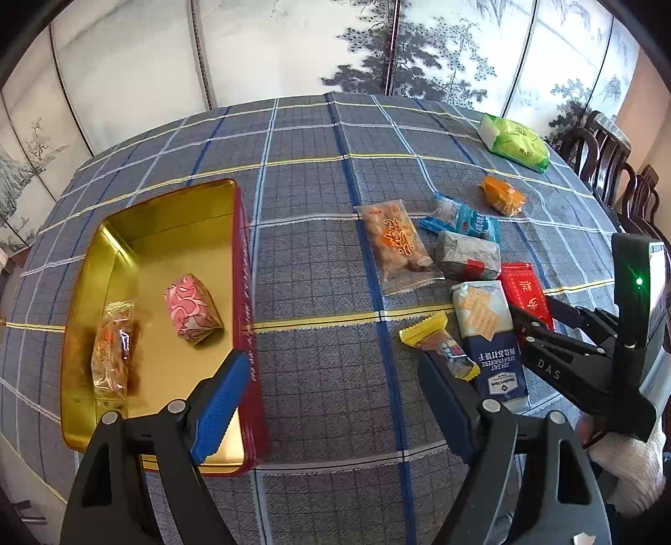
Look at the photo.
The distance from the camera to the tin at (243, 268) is 18.9 cm.
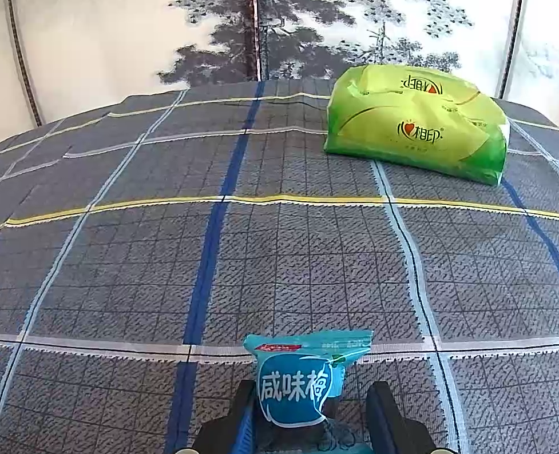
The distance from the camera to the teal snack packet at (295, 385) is 9.3 cm.
